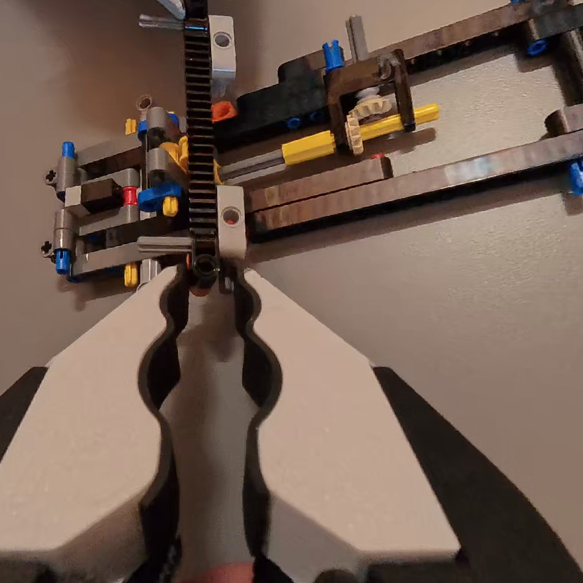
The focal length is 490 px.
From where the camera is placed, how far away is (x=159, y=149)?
15.1 cm

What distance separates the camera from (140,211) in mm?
169

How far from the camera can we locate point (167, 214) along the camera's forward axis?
0.509ft

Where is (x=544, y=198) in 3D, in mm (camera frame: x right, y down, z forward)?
(68, -25, 153)

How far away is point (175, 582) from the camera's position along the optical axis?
14.2 centimetres

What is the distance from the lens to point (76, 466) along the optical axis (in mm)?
68

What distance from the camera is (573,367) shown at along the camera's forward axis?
0.452 ft

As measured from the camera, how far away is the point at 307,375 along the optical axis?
0.094 metres

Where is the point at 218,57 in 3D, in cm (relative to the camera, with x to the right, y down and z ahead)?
(-2.5, -7.5, 16.0)

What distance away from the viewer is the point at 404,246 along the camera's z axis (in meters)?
0.158

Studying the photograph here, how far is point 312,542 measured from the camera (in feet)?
0.218
